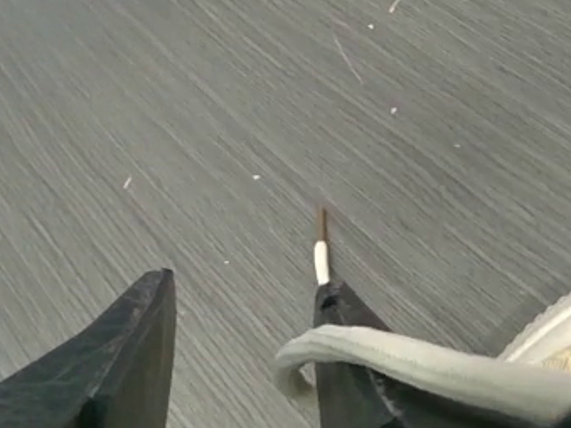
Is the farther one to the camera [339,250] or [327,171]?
[327,171]

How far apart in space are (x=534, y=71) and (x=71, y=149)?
0.24 metres

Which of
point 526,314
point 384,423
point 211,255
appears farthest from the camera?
point 211,255

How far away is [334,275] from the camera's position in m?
0.32

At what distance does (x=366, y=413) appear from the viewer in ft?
0.27

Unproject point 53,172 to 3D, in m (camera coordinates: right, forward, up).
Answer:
(-0.126, 0.388, 0.022)

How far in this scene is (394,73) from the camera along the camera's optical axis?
0.36 metres

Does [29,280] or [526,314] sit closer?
[526,314]

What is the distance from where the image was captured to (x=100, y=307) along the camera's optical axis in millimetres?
341

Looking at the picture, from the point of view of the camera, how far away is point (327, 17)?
0.39 meters

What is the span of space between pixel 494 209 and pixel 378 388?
23.9cm

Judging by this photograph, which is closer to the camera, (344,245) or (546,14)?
(344,245)

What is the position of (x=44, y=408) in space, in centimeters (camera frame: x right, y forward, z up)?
(-2.7, 8.1, -2.2)

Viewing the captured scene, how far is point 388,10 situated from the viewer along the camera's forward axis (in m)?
0.38

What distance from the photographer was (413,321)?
30.0 cm

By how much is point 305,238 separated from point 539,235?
3.90 inches

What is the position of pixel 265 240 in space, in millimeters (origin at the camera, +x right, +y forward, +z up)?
(-10, 335, -12)

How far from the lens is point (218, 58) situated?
1.300ft

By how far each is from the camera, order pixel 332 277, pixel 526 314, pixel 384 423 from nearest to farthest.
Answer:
pixel 384 423, pixel 526 314, pixel 332 277

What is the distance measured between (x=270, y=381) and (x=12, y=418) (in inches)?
9.18

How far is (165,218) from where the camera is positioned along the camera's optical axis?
356mm

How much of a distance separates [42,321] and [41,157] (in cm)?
9.8

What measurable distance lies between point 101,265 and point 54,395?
0.27 metres
